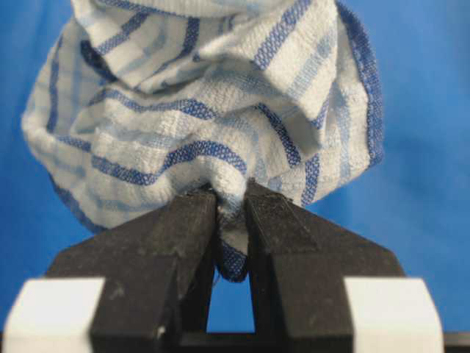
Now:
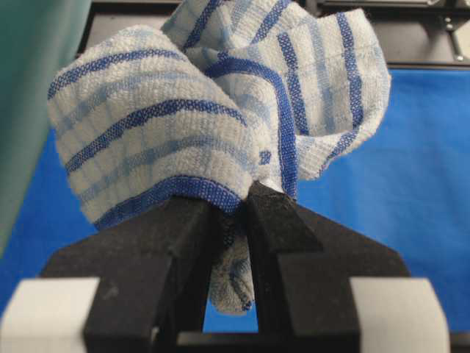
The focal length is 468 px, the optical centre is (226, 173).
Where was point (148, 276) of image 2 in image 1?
on the gripper
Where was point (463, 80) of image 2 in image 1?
out of view
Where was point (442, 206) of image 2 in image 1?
[447, 59]
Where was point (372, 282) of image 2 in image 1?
on the gripper
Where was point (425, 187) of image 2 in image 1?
[426, 36]
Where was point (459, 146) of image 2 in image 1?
out of view
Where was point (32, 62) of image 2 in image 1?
out of view
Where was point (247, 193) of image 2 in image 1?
moved
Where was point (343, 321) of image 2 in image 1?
on the gripper
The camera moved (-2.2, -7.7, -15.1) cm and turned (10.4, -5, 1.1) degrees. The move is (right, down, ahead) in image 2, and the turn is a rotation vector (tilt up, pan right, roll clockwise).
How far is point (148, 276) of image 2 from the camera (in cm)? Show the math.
Same point in image 1: it moves with the camera, so can't triangulate
Depth by eye ~ 8.0 cm
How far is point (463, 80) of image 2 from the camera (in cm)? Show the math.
Same point in image 1: out of view, so can't triangulate
Depth by eye ~ 73.1 cm
